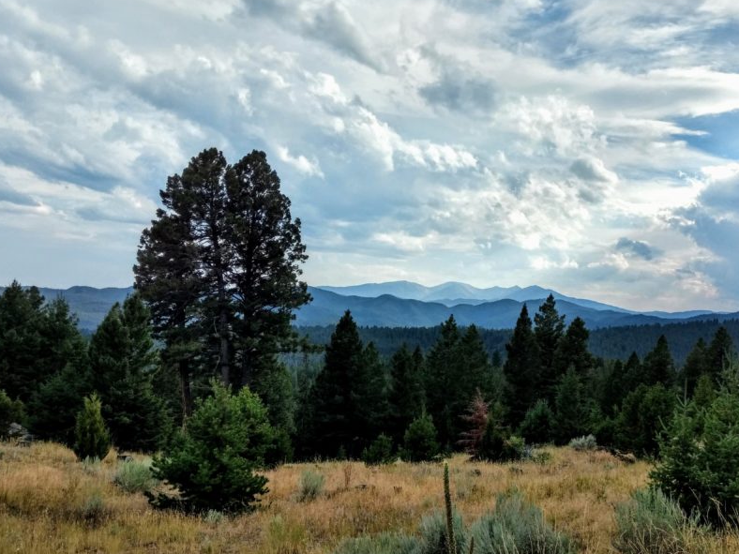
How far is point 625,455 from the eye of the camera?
65.7 feet

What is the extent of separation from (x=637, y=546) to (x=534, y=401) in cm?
4251

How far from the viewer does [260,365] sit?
24908 millimetres

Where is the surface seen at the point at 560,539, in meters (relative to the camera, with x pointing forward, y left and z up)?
(5.21, -2.08, -2.86)

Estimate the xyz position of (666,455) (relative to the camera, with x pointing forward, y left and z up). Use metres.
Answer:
(6.75, -4.23, -2.55)

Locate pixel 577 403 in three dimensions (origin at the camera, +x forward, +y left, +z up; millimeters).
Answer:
(32453, -13989, -8546)

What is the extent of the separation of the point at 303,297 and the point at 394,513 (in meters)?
16.7

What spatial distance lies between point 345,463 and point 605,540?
51.2 feet

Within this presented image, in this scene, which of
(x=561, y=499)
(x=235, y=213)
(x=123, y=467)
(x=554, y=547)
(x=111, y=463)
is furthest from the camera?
(x=235, y=213)

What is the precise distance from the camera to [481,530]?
5.45 metres

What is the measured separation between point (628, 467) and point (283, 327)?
16.2m

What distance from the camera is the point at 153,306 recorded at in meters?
26.0

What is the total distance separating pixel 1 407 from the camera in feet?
64.1

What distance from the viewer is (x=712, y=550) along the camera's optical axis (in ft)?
15.1

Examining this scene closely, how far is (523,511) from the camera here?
6288mm

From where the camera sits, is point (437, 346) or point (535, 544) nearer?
point (535, 544)

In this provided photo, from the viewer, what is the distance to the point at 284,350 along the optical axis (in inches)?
983

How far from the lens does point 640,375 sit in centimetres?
4978

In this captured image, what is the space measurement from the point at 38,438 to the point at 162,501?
17.5 metres

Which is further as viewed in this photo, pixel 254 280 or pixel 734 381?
pixel 254 280

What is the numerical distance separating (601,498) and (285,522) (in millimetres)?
5749

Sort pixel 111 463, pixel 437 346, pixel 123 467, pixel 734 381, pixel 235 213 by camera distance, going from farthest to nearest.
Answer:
pixel 437 346
pixel 235 213
pixel 111 463
pixel 123 467
pixel 734 381

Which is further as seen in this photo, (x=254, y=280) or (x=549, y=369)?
(x=549, y=369)
